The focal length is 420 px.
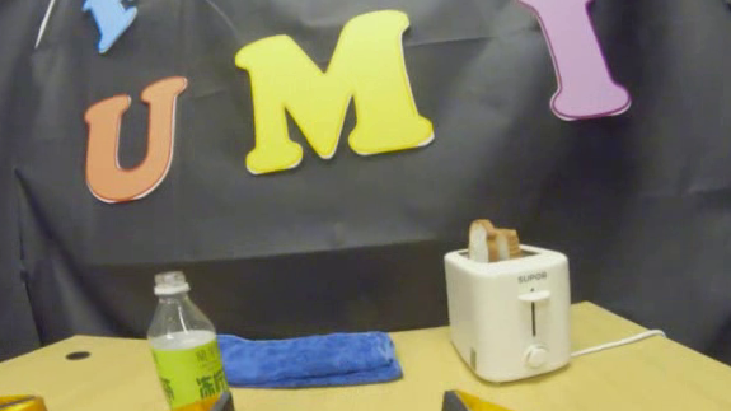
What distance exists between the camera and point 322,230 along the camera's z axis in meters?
0.716

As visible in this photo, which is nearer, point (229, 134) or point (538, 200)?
point (538, 200)

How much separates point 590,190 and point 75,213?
1176 mm

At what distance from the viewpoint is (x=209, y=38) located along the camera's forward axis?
2.723 ft

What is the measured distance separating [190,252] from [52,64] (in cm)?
100.7

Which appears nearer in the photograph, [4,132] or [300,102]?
[300,102]

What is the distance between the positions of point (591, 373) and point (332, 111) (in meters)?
0.629

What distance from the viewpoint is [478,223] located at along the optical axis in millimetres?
549

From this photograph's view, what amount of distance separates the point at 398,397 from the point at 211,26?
0.930 meters

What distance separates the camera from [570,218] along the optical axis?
2.014ft

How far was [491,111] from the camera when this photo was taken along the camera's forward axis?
0.637 m

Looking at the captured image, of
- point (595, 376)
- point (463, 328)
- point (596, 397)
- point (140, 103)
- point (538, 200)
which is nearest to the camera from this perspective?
point (596, 397)

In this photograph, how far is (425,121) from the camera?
0.679 meters

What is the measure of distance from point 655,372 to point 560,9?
2.107 ft

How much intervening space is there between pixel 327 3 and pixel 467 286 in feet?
2.223

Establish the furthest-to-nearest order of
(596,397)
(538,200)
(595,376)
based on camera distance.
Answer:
(538,200), (595,376), (596,397)

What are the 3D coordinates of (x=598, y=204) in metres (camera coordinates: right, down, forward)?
(0.384, -0.005, 0.596)

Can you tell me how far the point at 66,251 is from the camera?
885 mm

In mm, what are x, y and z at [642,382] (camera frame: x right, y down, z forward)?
(313, 216, 334)

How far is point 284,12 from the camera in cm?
77.5

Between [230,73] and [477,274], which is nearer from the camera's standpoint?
[477,274]

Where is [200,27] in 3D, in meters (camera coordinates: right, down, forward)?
(-0.390, -0.493, 0.842)

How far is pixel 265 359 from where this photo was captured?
21.13 inches
